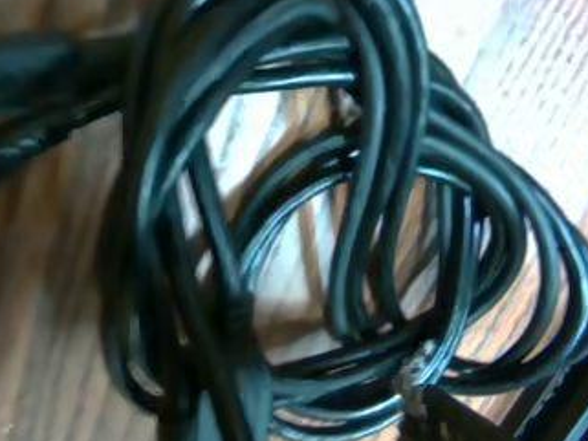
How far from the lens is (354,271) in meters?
0.151

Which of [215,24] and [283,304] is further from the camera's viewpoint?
[283,304]

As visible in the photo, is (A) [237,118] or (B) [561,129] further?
(B) [561,129]

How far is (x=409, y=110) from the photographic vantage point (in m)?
0.128

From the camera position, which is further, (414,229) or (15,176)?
(414,229)

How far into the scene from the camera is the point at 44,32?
0.098m

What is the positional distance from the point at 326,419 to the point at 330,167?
0.064 meters

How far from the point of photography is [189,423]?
0.096 meters

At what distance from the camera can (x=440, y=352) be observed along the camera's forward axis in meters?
0.160

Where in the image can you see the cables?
(332,196)

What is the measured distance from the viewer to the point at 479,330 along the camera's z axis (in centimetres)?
19.9

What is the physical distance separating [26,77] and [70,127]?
12 millimetres

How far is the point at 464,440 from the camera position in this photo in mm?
85

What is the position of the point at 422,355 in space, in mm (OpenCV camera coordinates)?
(31, 34, 161)

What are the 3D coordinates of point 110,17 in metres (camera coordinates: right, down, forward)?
(-0.035, -0.039, 0.108)

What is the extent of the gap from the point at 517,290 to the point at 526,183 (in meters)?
0.058

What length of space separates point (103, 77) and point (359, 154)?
0.193 feet

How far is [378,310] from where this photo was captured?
0.165m
